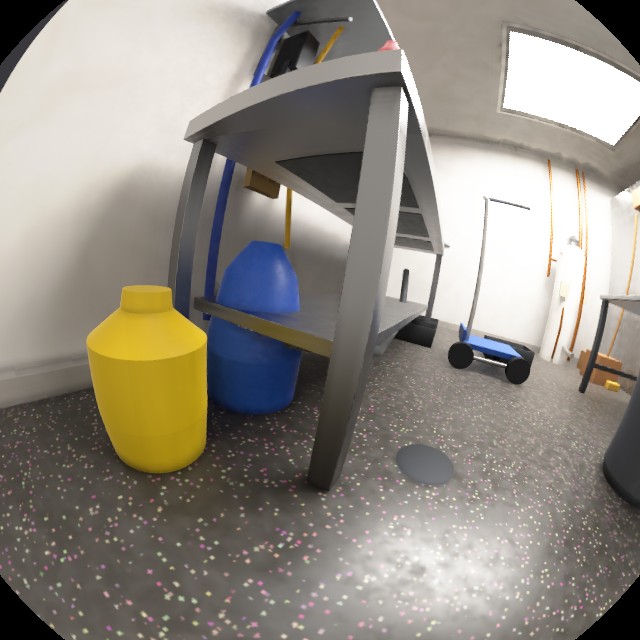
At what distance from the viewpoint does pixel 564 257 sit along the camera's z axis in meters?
1.872

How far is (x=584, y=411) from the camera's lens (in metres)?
0.816

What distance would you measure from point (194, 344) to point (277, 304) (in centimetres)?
29.8

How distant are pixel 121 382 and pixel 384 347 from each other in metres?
1.106

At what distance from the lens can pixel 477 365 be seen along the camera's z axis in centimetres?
157.9

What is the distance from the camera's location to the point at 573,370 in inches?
69.54

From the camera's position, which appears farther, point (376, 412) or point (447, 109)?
point (447, 109)

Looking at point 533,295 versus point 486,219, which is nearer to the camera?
point 486,219

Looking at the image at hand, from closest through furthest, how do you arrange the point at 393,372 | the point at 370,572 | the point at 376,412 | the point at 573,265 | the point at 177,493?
the point at 370,572, the point at 177,493, the point at 376,412, the point at 393,372, the point at 573,265

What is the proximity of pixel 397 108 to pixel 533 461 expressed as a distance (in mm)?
1061

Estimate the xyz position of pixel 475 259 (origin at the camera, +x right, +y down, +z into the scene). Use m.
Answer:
(2.140, -0.833, 2.861)

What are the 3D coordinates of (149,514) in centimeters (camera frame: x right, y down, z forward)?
(-31.8, 36.2, 27.7)

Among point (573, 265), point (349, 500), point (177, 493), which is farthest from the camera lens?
point (573, 265)

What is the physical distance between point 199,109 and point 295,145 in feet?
1.771

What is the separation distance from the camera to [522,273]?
2.532 m

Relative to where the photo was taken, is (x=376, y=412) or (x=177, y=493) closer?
(x=177, y=493)

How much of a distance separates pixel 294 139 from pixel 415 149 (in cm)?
34.6

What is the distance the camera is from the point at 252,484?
0.440 m

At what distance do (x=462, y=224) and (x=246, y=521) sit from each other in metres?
3.740

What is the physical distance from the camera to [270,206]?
122.5 centimetres

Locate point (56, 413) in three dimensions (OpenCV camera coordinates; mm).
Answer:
(-762, 270, 378)

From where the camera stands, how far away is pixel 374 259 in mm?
365

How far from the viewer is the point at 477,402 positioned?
97.1 cm
